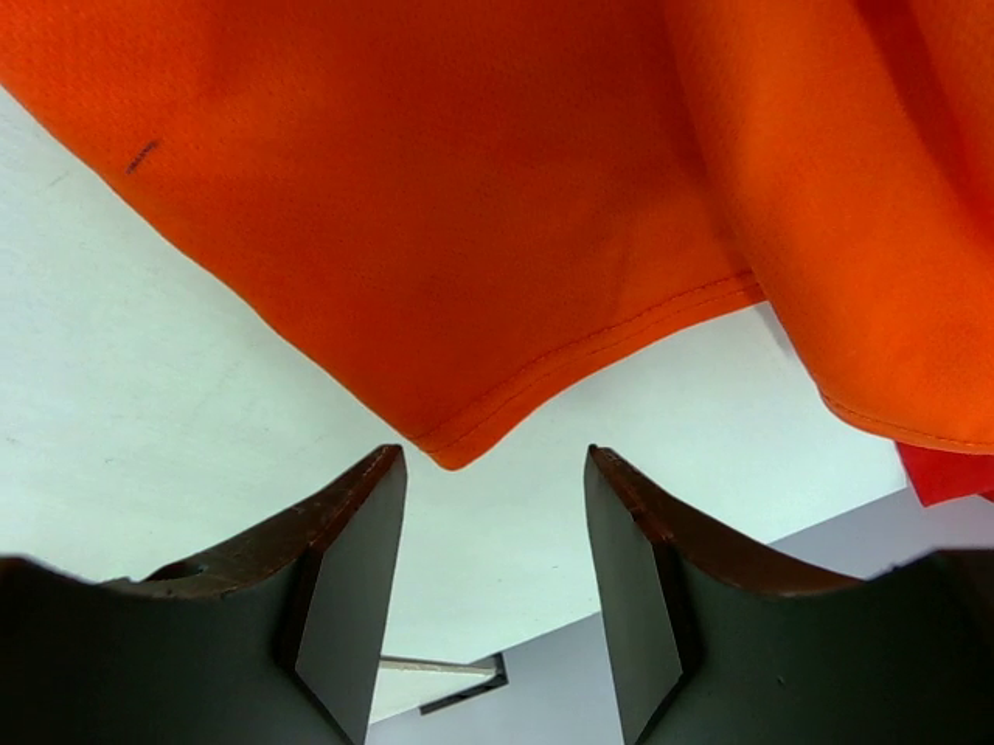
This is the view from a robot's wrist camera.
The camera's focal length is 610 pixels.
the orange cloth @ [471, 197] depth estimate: 5 inches.
